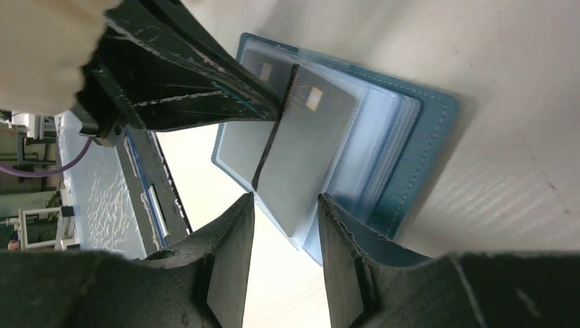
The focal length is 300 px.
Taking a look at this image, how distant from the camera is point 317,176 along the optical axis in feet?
0.514

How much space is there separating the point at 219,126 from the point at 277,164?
0.074 metres

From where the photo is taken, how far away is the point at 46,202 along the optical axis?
437.4 cm

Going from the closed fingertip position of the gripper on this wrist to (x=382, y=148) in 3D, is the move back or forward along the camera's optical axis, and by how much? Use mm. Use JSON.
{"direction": "back", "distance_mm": 18}

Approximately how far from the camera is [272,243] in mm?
203

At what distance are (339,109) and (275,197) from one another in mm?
67

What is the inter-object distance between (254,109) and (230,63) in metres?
0.028

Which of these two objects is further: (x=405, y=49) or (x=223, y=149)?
(x=223, y=149)

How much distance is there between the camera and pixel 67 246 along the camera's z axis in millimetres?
678

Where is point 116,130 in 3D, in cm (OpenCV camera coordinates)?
(-9.9, -2.0, 16.9)

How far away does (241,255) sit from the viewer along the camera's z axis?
0.332 ft

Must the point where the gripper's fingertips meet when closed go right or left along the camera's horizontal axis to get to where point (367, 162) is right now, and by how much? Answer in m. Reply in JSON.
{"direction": "right", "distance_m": 0.038}

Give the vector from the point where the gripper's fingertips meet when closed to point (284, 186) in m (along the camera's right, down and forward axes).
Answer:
(-0.001, -0.004, 0.026)

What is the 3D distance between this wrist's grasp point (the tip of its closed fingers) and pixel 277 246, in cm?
6.3

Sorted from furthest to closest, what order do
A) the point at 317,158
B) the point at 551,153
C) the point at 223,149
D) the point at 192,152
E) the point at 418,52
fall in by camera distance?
the point at 192,152 → the point at 223,149 → the point at 317,158 → the point at 418,52 → the point at 551,153

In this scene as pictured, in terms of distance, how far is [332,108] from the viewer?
0.491 feet

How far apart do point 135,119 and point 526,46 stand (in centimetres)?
18.5

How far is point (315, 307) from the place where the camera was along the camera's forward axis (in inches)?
6.93

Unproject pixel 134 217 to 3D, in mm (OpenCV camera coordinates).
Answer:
(-210, 72, 401)

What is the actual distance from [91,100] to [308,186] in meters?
0.124

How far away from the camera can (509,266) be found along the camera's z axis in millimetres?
33

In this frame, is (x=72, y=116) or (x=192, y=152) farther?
(x=72, y=116)

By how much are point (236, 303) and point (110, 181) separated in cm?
47.8

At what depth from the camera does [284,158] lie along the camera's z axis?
175 millimetres

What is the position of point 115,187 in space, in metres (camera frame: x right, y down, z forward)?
(-0.272, 0.035, 0.461)

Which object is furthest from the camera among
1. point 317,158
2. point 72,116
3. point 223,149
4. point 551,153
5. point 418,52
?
point 72,116
